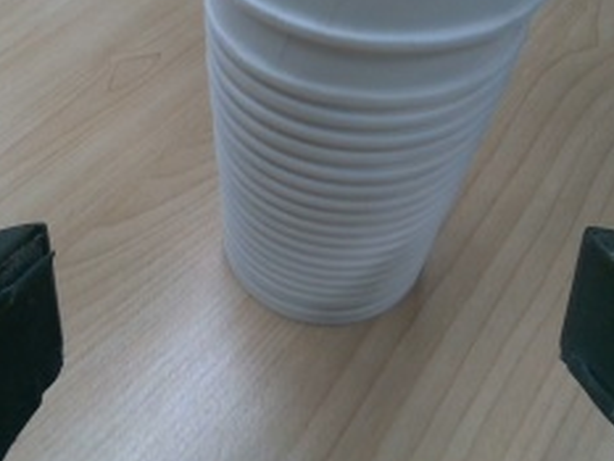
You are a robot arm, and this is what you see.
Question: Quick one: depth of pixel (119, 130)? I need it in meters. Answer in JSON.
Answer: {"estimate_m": 0.24}

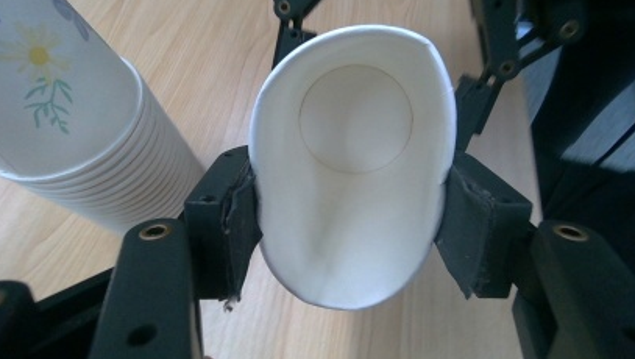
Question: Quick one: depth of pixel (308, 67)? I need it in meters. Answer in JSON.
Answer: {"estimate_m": 0.10}

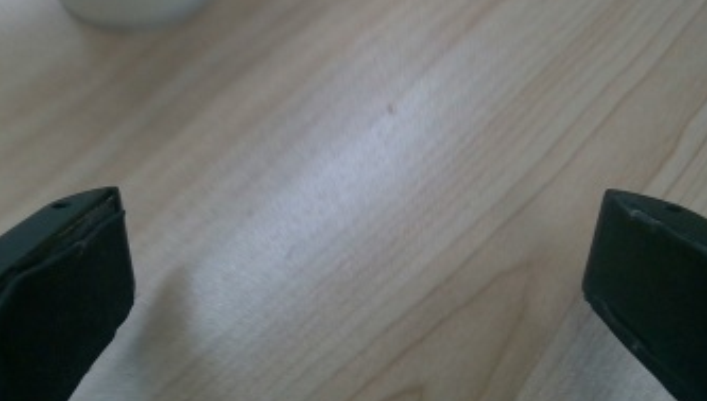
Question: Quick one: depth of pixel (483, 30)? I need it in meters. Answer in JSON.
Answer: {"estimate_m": 0.15}

